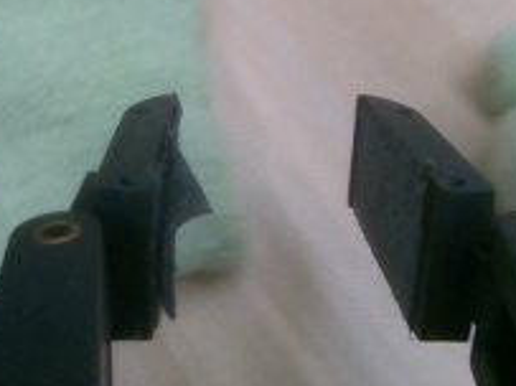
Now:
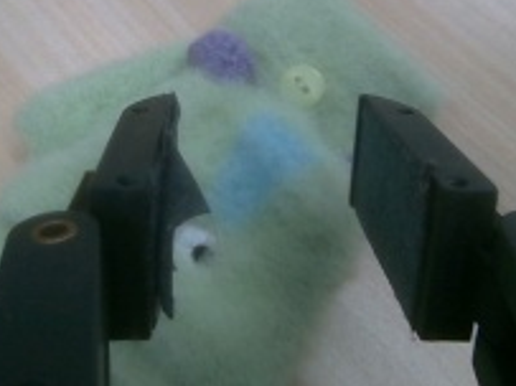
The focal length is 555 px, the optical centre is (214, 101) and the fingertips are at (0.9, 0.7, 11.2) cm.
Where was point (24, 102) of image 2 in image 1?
[454, 42]
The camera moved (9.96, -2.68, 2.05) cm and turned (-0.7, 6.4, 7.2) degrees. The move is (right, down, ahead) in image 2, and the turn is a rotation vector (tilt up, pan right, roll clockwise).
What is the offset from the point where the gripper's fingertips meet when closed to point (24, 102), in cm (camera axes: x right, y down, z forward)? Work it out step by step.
In image 1: (454, 42)
Lens distortion: small
Corrected for the turn = (454, 42) rotated by (0.7, -6.4, -7.2) degrees = (375, 13)
Parallax in x = 375 - 24 = 351 px
Pixels from centre = 375 - 214 = 161 px
Depth = (focal length * move right - pixels from centre * move ahead) / parallax = (555 * 9.96 - 161 * 2.05) / 351 = (5527.8 - 330.05) / 351 = 5197.75 / 351 = 14.8 cm
Right of the camera = (x - centre x) * depth / focal length = (24 - 214) * 14.8 / 555 = -5.1 cm
Down from the camera = (y - centre y) * depth / focal length = (102 - 101) * 14.8 / 555 = 0.0 cm
Offset = (right, down, depth) - fingertips = (-5.1, 0.0, 14.8) - (0.9, 0.7, 11.2) = (-6.0, -0.7, 3.6) cm
Between the fingers? no
